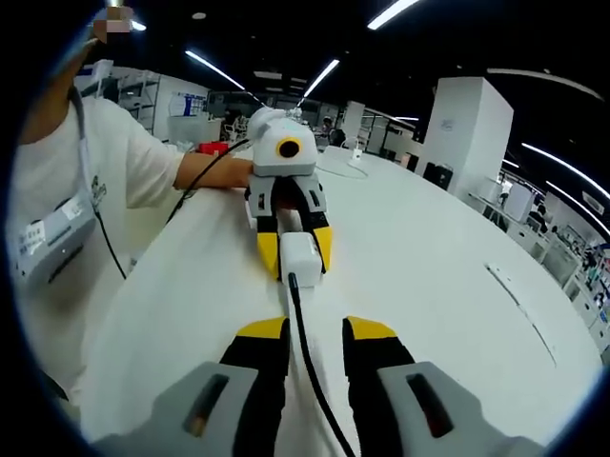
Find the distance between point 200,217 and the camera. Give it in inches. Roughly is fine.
10
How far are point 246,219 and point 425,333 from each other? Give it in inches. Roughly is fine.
11
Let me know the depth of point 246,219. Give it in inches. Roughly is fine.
11
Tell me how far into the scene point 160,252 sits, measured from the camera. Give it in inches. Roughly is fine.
7
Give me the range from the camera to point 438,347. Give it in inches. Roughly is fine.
6
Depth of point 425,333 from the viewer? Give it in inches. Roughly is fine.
6
